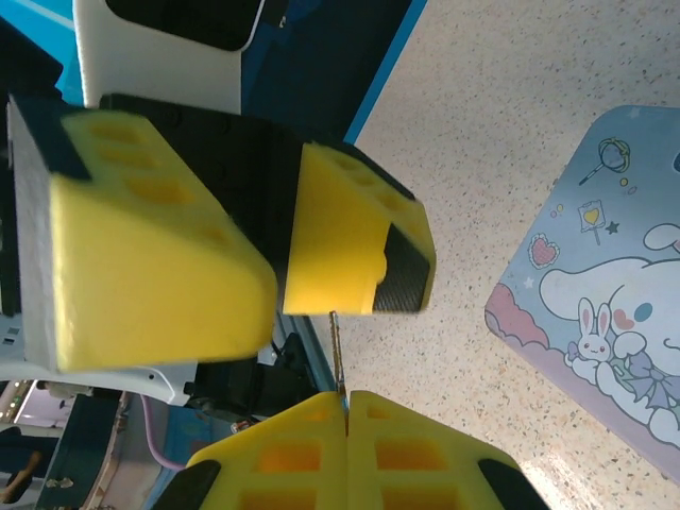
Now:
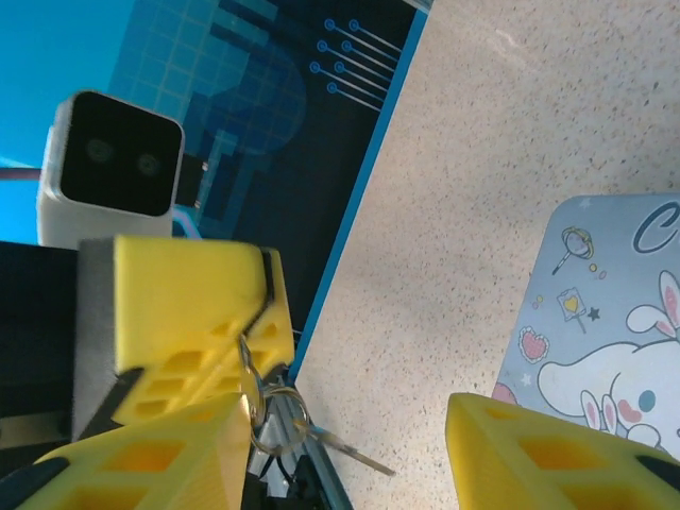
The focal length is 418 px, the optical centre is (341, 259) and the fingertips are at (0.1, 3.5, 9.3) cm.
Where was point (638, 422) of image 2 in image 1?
[629, 329]
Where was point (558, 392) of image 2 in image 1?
[557, 297]
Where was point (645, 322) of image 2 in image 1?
[663, 240]
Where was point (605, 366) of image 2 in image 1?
[610, 277]
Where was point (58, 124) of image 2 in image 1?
out of view
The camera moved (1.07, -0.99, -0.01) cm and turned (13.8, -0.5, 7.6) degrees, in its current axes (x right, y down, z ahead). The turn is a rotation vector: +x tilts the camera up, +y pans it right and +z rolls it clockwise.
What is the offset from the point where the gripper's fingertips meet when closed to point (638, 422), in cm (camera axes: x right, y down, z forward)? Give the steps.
In image 1: (629, 329)
Lens distortion: small
Without the rotation = (629, 329) rotated by (-13.8, 0.5, -7.6) degrees = (667, 396)
Shift in x = 667 - 638 = 29 px
Pixels from centre = 667 - 341 = 326 px
Depth = (focal length * move right - pixels from centre * move ahead) / shift = (418 * 1.07 - 326 * (-0.01)) / 29 = (447.26 - (-3.26)) / 29 = 450.52 / 29 = 15.5 cm
Right of the camera ~ 11.2 cm
Down from the camera ~ 6.1 cm
Offset = (right, down, depth) - fingertips = (11.2, 6.1, 15.5) - (0.1, 3.5, 9.3) = (11.1, 2.6, 6.2) cm
Between the fingers? no
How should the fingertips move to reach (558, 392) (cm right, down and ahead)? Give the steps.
In image 1: (557, 297)
Lens distortion: small
Without the rotation = (557, 297) rotated by (-13.8, 0.5, -7.6) degrees = (582, 371)
Shift in x = 582 - 558 = 24 px
Pixels from centre = 582 - 341 = 241 px
Depth = (focal length * move right - pixels from centre * move ahead) / shift = (418 * 1.07 - 241 * (-0.01)) / 24 = (447.26 - (-2.41)) / 24 = 449.67 / 24 = 18.7 cm
Right of the camera = (x - centre x) * depth / focal length = (558 - 341) * 18.7 / 418 = 9.7 cm
Down from the camera = (y - centre y) * depth / focal length = (392 - 259) * 18.7 / 418 = 6.0 cm
Offset = (right, down, depth) - fingertips = (9.7, 6.0, 18.7) - (0.1, 3.5, 9.3) = (9.6, 2.5, 9.4) cm
Between the fingers? no
